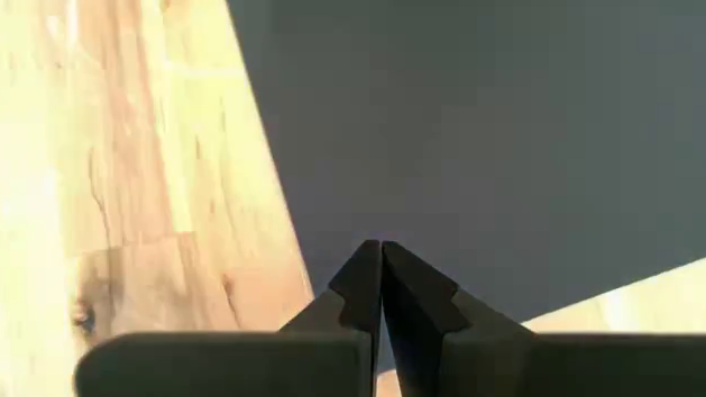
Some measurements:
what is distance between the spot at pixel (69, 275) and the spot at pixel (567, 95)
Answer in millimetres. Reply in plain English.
As the crow flies, the spot at pixel (69, 275) to the spot at pixel (567, 95) is 196 millimetres.
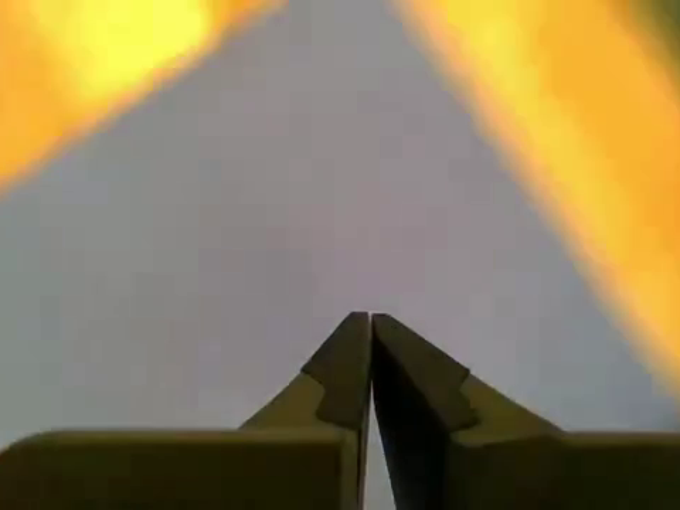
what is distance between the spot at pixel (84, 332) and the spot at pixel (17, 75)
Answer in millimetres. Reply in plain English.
As the crow flies, the spot at pixel (84, 332) to the spot at pixel (17, 75) is 83 millimetres.
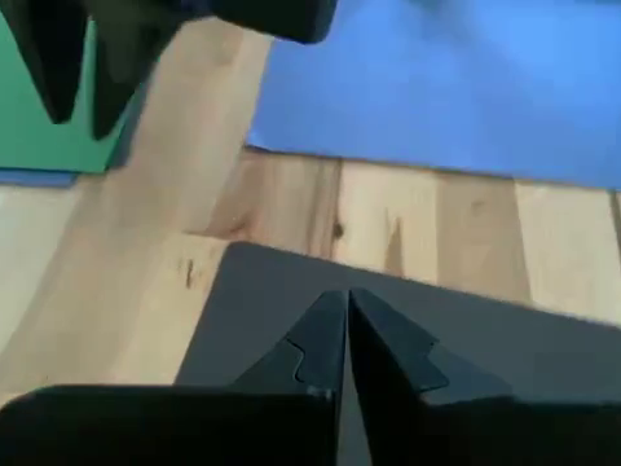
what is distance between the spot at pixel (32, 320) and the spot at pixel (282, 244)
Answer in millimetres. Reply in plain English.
As the crow flies, the spot at pixel (32, 320) to the spot at pixel (282, 244) is 115 millimetres.
